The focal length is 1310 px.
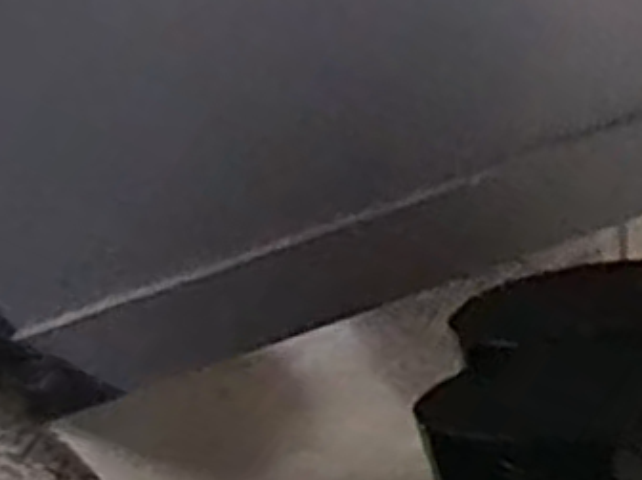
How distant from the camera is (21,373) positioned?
0.373 metres

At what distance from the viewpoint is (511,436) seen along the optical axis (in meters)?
0.317

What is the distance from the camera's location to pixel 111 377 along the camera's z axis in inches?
15.26

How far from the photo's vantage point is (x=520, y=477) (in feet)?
1.059

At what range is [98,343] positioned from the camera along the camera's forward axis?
1.225ft

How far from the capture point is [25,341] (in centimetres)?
36.3

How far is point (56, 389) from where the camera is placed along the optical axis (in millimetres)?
384

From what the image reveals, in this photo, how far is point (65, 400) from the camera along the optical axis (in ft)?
1.281

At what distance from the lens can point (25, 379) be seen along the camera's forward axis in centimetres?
37.5
